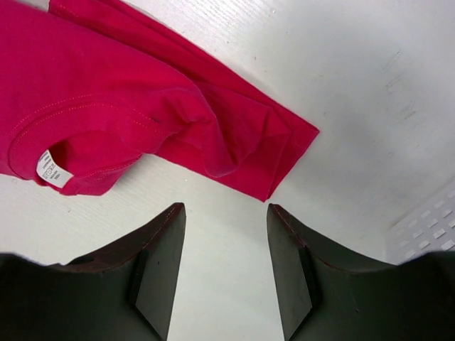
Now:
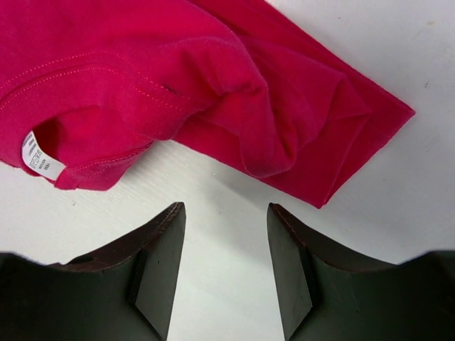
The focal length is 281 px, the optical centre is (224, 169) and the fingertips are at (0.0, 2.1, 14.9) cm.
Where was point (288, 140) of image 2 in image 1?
[235, 152]
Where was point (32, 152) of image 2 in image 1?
[46, 165]
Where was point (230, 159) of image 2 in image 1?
[196, 167]
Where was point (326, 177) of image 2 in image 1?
[266, 178]
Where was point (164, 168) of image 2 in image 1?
[147, 177]
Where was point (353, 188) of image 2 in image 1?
[287, 186]
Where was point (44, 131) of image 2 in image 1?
[57, 150]
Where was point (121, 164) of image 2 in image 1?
[117, 172]
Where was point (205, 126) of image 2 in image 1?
[178, 144]
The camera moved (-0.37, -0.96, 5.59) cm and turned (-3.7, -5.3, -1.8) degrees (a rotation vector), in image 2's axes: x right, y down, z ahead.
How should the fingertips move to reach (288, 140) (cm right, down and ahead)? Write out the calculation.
Match in image 1: (235, 152)
Lens distortion: small
Corrected for the turn = (235, 152) rotated by (3.7, 5.3, 1.8) degrees = (262, 134)
Parallax in x = 262 - 288 = -26 px
Pixels from centre = 262 - 224 = 38 px
Depth = (focal length * move right - pixels from centre * move ahead) / parallax = (281 * (-0.37) - 38 * 5.59) / (-26) = (-103.97 - 212.42) / (-26) = -316.39 / (-26) = 12.2 cm
Right of the camera = (x - centre x) * depth / focal length = (288 - 224) * 12.2 / 281 = 2.8 cm
Down from the camera = (y - centre y) * depth / focal length = (140 - 169) * 12.2 / 281 = -1.3 cm
From the fingertips = (right, down, depth) - fingertips = (2.8, -1.3, 12.2) - (0.0, 2.1, 14.9) = (2.8, -3.4, -2.7) cm
Is that point where the fingertips would close? no
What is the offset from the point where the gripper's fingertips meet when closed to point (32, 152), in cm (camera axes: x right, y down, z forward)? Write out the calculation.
Match in image 1: (46, 165)
Lens distortion: small
Corrected for the turn = (46, 165) rotated by (3.7, 5.3, 1.8) degrees = (80, 143)
Parallax in x = 80 - 32 = 48 px
Pixels from centre = 80 - 224 = -144 px
Depth = (focal length * move right - pixels from centre * move ahead) / parallax = (281 * (-0.37) - (-144) * 5.59) / 48 = (-103.97 - (-804.96)) / 48 = 700.99 / 48 = 14.6 cm
Right of the camera = (x - centre x) * depth / focal length = (32 - 224) * 14.6 / 281 = -10.0 cm
Down from the camera = (y - centre y) * depth / focal length = (152 - 169) * 14.6 / 281 = -0.9 cm
From the fingertips = (right, down, depth) - fingertips = (-10.0, -0.9, 14.6) - (0.0, 2.1, 14.9) = (-10.0, -3.0, -0.3) cm
Is that point where the fingertips would close? no
